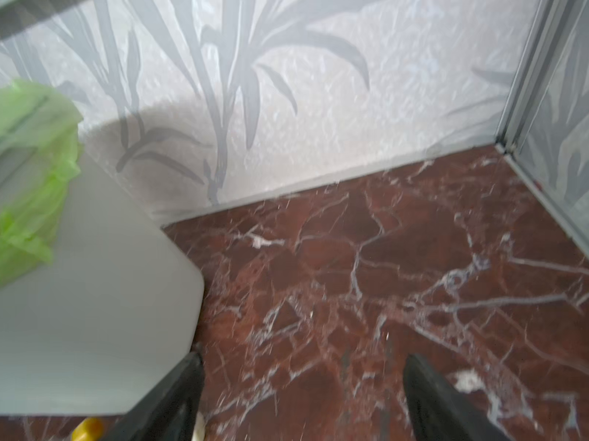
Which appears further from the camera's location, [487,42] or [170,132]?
[170,132]

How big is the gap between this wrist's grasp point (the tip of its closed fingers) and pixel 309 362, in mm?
251

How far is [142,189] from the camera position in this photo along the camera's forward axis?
1.839 feet

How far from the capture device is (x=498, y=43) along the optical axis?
1.175 feet

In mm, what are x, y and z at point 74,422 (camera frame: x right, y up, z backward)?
(-317, -275, -363)

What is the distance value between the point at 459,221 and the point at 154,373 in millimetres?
451

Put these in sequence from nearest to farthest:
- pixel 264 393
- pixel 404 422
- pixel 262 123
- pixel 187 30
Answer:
pixel 404 422, pixel 264 393, pixel 187 30, pixel 262 123

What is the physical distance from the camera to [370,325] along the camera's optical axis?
1.044 feet

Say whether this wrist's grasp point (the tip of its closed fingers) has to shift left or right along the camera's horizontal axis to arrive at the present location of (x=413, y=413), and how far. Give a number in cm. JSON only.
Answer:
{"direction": "right", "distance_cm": 4.0}

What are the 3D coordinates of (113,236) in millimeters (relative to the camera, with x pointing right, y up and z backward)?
(-189, -16, -265)

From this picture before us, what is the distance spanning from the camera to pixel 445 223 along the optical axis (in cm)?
36.7

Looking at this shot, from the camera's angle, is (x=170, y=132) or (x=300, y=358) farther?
(x=170, y=132)

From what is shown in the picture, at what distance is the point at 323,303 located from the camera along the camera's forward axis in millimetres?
354

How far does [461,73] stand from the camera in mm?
388

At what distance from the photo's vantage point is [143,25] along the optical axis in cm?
34.7

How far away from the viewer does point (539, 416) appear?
22.6cm

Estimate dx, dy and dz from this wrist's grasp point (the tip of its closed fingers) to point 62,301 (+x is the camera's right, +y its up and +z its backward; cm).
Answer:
(-19.7, -1.3, -12.0)

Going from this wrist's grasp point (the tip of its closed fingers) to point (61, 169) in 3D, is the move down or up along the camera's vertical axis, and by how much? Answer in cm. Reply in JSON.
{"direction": "up", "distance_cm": 9.0}

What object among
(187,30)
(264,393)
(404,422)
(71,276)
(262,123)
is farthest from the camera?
(262,123)

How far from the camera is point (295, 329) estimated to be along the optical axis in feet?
1.129

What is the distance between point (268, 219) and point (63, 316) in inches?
12.37

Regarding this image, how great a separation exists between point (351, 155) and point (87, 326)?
1.490ft

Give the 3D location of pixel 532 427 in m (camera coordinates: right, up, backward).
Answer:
(0.222, -0.181, -0.224)

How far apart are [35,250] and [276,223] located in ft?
1.063

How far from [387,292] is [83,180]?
1.183ft

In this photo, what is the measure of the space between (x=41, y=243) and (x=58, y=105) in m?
0.115

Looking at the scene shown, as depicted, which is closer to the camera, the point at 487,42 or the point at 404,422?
the point at 404,422
